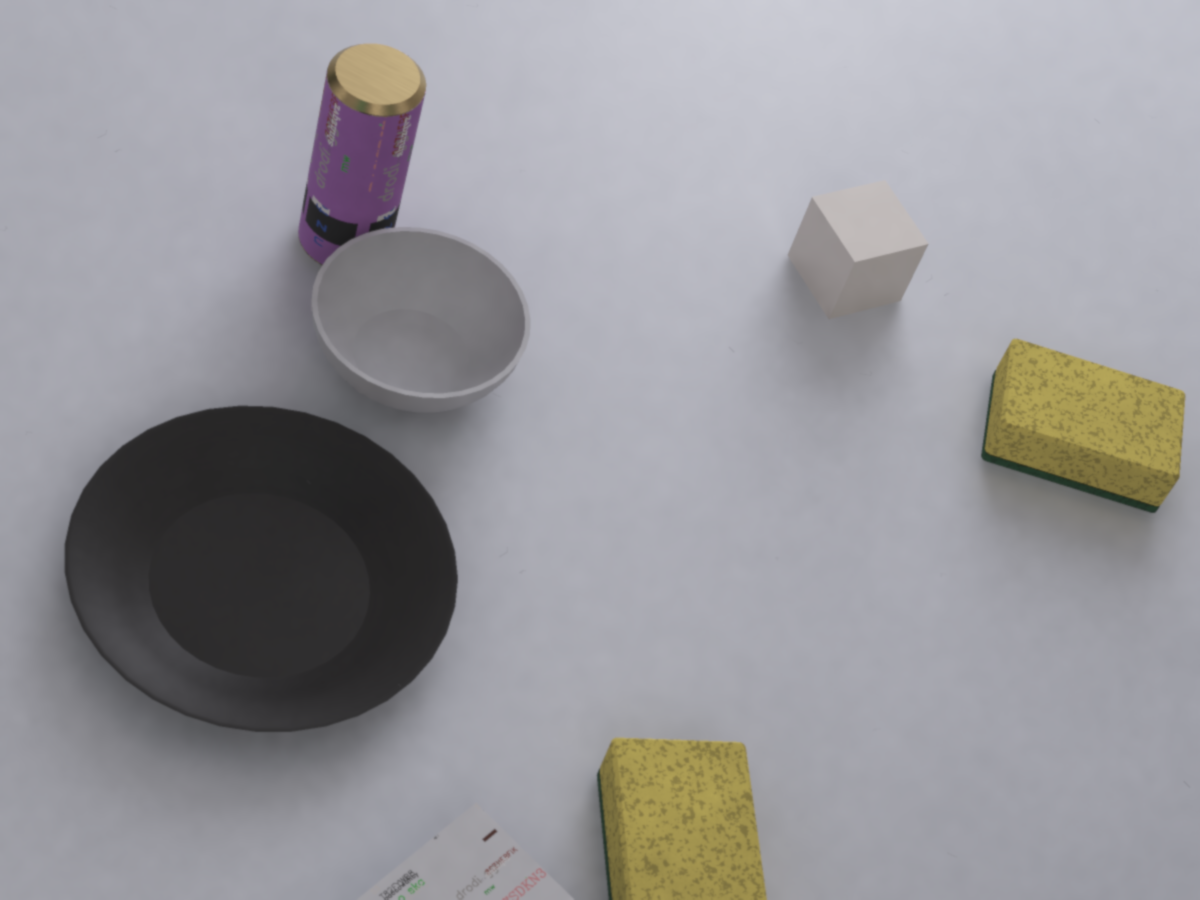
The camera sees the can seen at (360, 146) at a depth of 1.3 metres.
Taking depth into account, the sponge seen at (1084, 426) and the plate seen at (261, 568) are 0.5 metres apart.
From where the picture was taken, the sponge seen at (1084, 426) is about 1.4 metres away.
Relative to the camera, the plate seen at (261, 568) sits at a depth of 1.2 metres.
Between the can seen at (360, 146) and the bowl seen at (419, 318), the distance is 0.1 metres.
